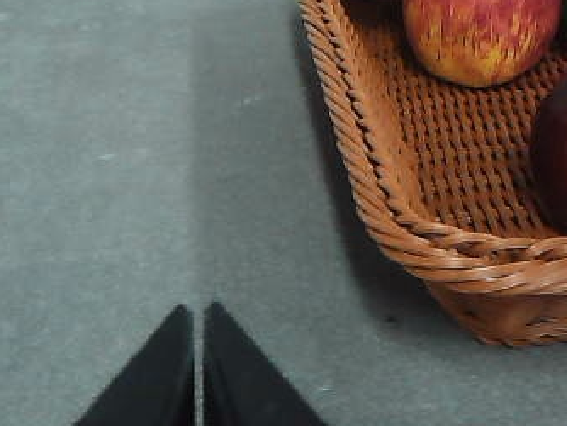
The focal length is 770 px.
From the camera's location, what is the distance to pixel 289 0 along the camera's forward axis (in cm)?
49.3

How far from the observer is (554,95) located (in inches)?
11.16

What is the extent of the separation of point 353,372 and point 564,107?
0.12 meters

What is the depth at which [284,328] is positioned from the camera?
280 mm

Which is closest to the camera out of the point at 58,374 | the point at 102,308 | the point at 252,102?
the point at 58,374

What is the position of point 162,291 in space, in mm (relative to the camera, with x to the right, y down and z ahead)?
(-47, 30, 296)

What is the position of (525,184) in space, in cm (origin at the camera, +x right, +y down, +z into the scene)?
(9.5, -1.2, 31.9)

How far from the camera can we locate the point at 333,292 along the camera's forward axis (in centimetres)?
29.2

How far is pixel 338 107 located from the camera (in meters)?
0.28

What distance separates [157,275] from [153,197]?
0.05 m

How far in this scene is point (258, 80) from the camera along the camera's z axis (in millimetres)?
415

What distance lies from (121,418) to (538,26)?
12.24 inches

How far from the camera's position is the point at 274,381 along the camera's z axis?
98mm

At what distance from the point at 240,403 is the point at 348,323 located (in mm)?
191

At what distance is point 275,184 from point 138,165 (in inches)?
2.69

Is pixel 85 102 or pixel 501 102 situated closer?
pixel 501 102

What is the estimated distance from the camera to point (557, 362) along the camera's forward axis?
0.869 feet

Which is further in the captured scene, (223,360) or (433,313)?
(433,313)

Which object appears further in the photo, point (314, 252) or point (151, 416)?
point (314, 252)

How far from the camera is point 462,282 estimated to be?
0.707 feet

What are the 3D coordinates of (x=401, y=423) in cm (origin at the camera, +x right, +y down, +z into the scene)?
(3.5, 6.4, 24.9)

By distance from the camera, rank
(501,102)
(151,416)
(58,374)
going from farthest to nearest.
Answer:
(501,102)
(58,374)
(151,416)

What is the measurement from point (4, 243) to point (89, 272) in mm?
45
